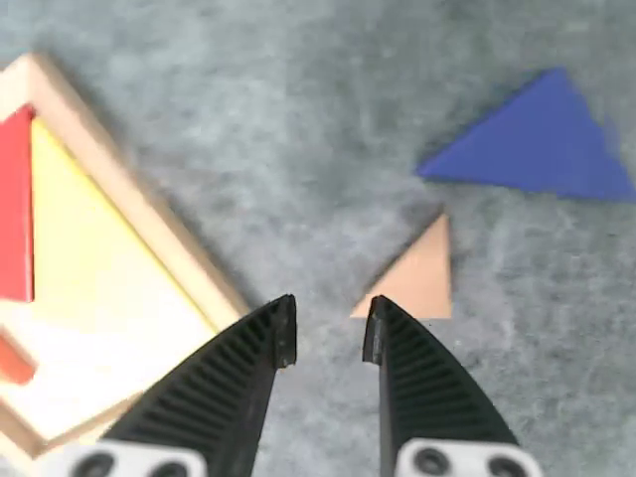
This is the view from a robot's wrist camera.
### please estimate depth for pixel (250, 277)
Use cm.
In camera coordinates, pixel (250, 277) has a depth of 16 centimeters.

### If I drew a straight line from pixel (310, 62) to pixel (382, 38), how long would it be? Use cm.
As the crow flies, pixel (310, 62) to pixel (382, 38) is 2 centimeters.

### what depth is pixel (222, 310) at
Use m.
Pixel (222, 310) has a depth from the camera of 0.15 meters.

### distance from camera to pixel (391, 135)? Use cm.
The camera is separated from pixel (391, 135) by 14 centimeters.

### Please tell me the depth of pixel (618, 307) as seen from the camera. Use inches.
The distance between the lens and pixel (618, 307) is 6 inches.

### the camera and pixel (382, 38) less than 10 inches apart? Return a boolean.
true

